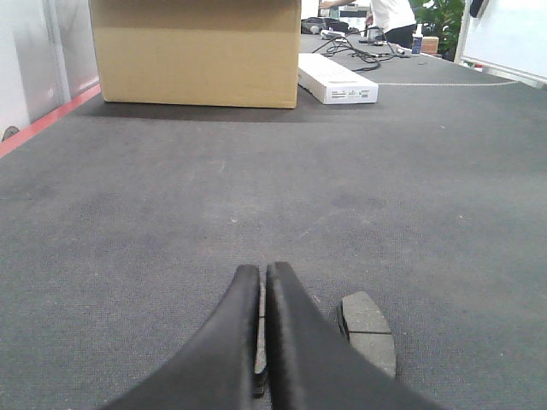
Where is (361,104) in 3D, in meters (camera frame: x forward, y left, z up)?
(1.052, -0.238, 0.203)

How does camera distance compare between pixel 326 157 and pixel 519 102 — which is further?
pixel 519 102

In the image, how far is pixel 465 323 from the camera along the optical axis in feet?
1.167

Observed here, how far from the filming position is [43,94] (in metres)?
0.939

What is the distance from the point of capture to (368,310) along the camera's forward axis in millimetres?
348

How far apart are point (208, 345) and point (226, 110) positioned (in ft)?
3.029

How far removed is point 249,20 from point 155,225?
601mm

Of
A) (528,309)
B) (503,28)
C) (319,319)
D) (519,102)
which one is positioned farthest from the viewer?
(503,28)

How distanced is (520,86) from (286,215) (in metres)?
1.143

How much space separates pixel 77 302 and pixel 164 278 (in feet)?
0.249

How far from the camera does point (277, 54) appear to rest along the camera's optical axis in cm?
95.0

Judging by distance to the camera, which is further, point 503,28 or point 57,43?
point 503,28

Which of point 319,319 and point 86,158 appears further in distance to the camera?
point 86,158

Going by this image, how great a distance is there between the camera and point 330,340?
82 millimetres

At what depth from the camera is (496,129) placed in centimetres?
87.9

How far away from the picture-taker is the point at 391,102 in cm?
107.8

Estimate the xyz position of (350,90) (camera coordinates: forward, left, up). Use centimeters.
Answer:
(105.7, -21.1, 23.8)

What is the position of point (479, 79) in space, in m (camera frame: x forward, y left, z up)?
(1.412, -0.704, 0.355)

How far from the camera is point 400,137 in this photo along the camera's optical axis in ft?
2.688

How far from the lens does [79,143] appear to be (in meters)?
0.742

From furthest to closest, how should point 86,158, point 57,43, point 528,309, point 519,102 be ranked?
point 519,102, point 57,43, point 86,158, point 528,309

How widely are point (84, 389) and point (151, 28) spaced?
81.2 cm

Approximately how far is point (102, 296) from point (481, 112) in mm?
950
